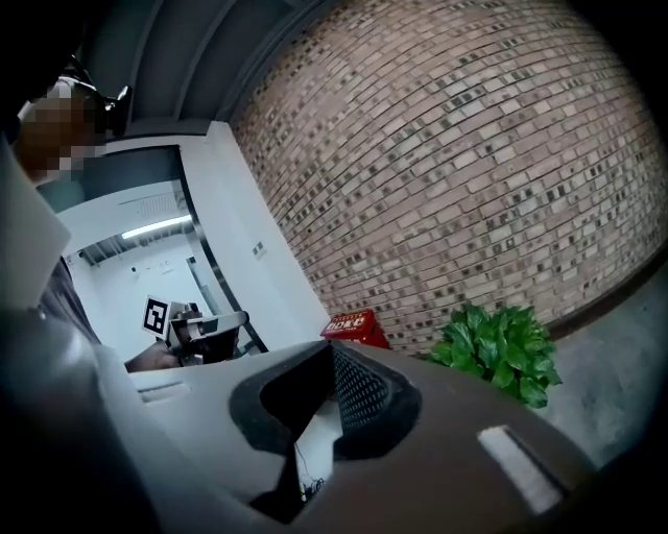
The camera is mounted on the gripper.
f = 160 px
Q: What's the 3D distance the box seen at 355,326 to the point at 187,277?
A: Around 387.6 cm, point to point.
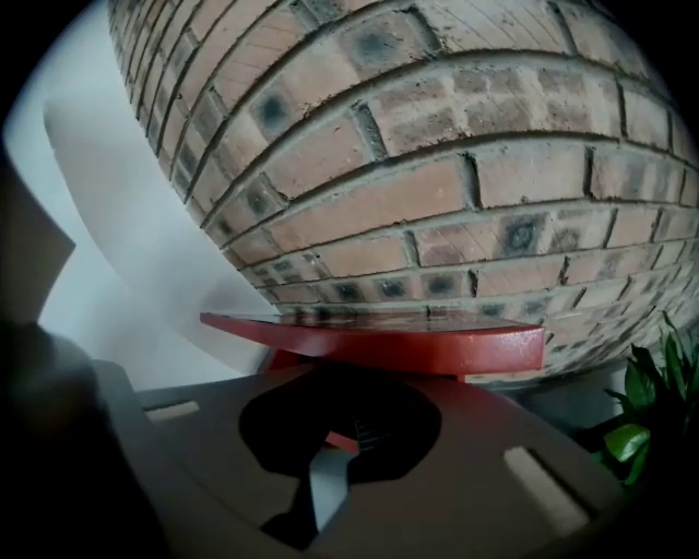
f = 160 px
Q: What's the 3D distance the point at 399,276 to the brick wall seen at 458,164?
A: Around 13.7 cm, point to point.
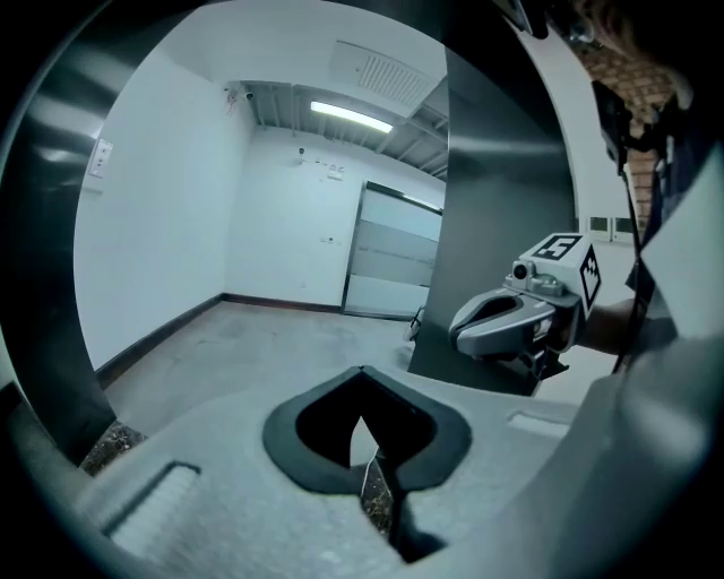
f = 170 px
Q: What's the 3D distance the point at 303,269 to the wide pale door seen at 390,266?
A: Around 162.7 cm, point to point.
